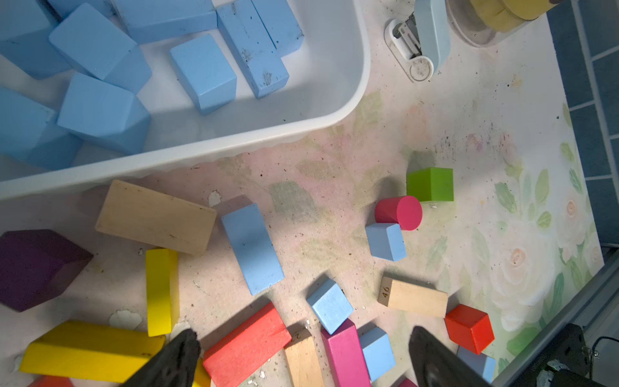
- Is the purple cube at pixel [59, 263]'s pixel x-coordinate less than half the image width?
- Yes
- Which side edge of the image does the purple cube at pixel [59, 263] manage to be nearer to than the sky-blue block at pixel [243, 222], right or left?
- Left
